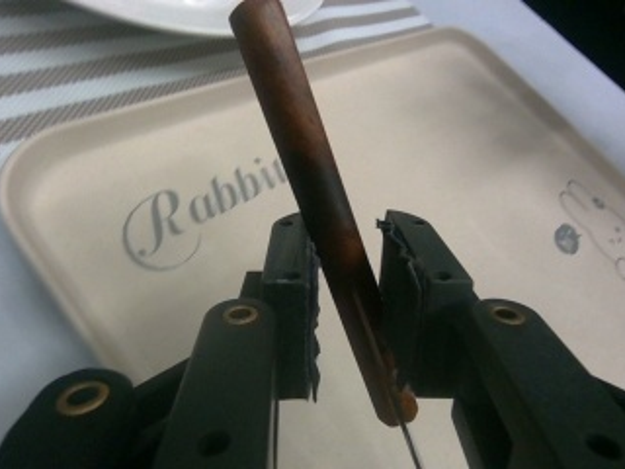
1. Please verify whether the lens is less than 90 millimetres from point (45, 59). True or false?
False.
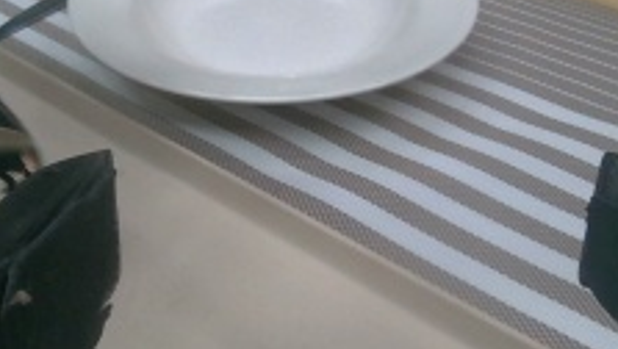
2. Please verify whether the lens is less than 400 millimetres from point (381, 297). True or false?
True.
